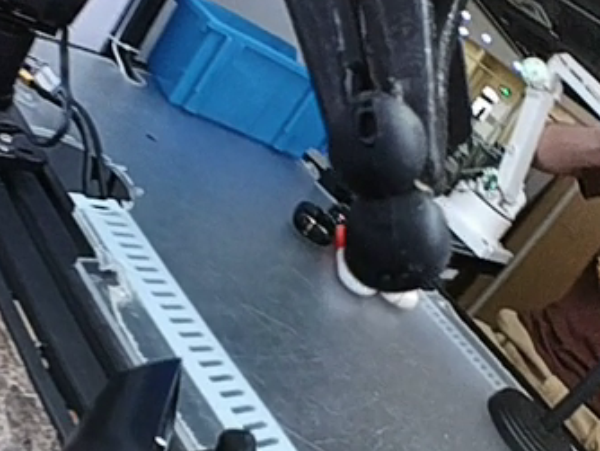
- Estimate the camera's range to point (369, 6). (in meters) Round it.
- About 0.09 m.
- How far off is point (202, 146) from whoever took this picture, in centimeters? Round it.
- About 62 cm.
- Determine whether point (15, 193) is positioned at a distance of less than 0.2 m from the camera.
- No.
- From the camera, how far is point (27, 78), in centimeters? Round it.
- About 47 cm.
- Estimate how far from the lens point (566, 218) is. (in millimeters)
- About 2157 mm.
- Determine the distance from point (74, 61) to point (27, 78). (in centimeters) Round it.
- About 16 cm.
